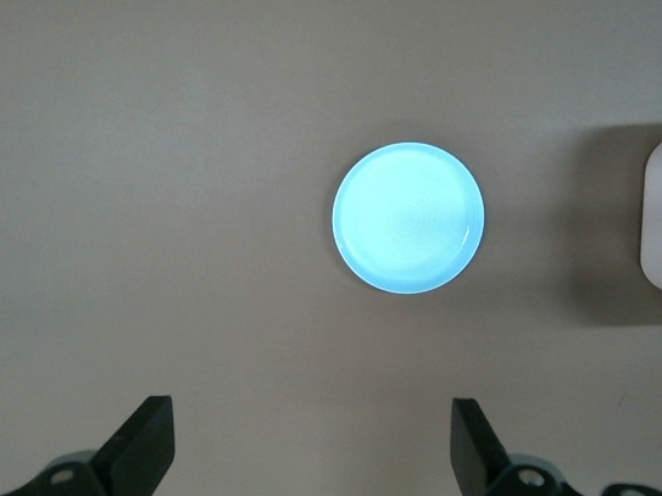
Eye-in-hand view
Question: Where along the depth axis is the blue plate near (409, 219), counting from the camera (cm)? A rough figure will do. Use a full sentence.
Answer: Seen from the camera, the blue plate near (409, 219) lies at a depth of 59 centimetres.

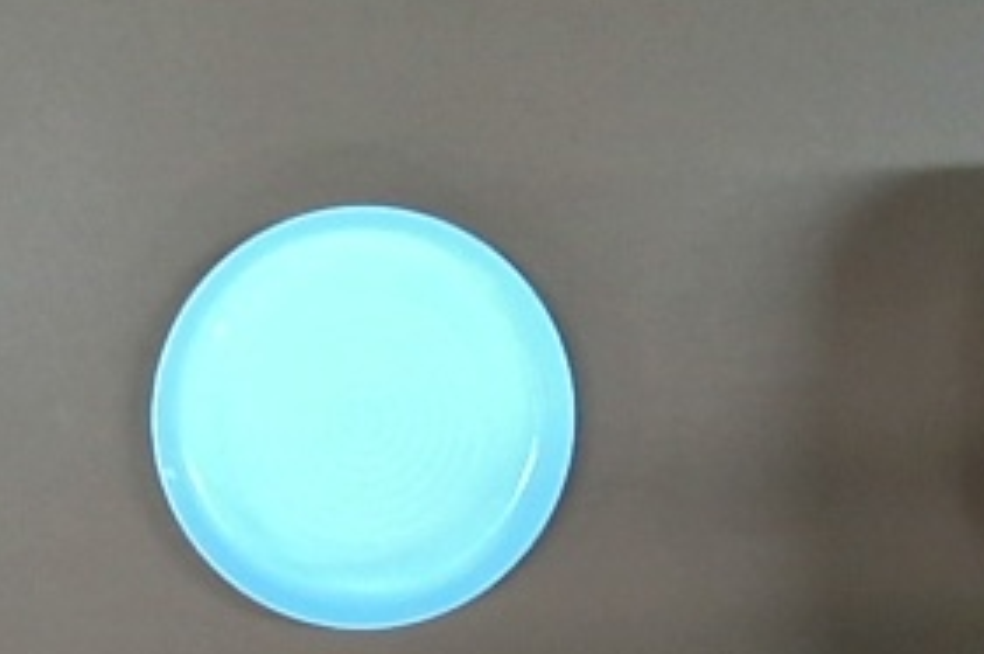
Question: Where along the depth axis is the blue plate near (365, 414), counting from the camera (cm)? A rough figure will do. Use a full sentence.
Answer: Seen from the camera, the blue plate near (365, 414) lies at a depth of 61 centimetres.

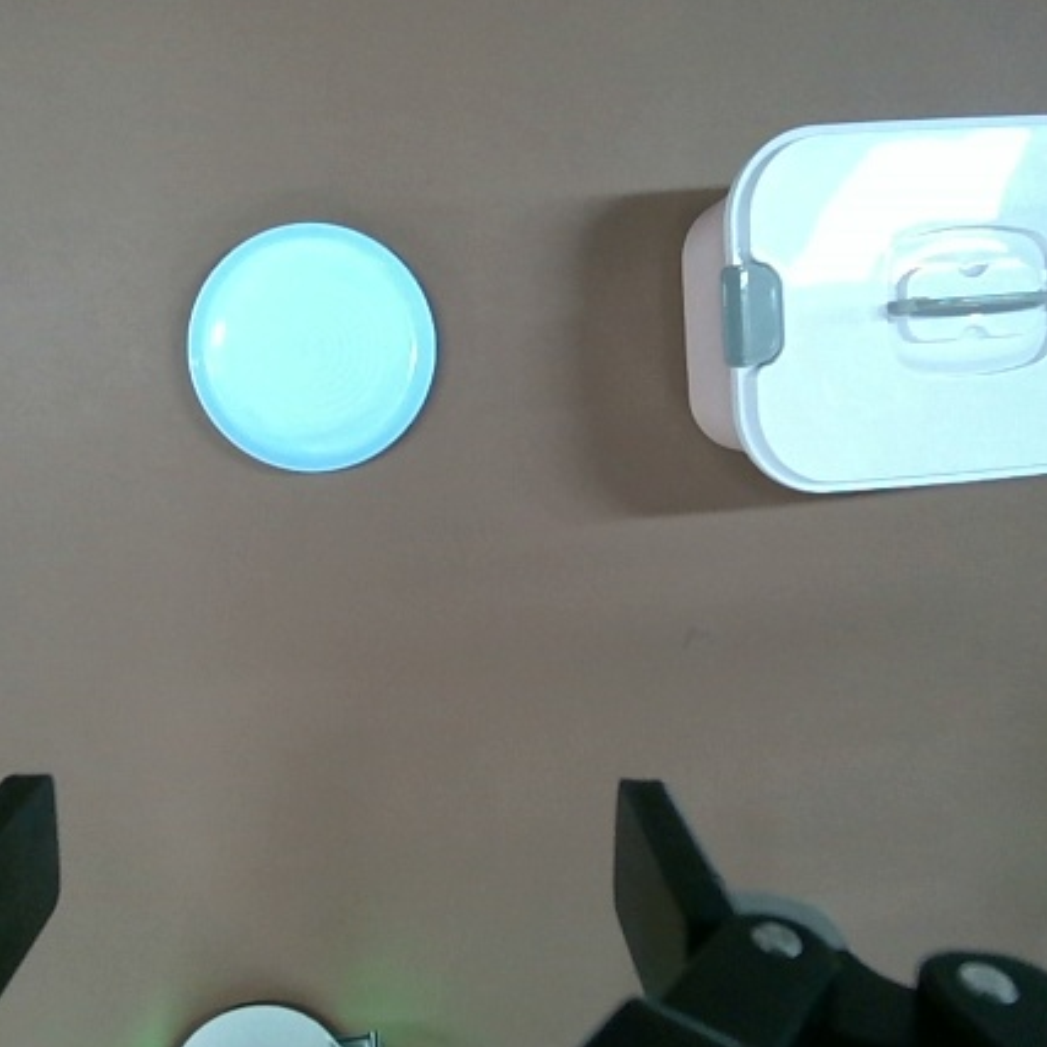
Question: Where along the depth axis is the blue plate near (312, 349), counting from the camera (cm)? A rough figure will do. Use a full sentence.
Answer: Seen from the camera, the blue plate near (312, 349) lies at a depth of 73 centimetres.

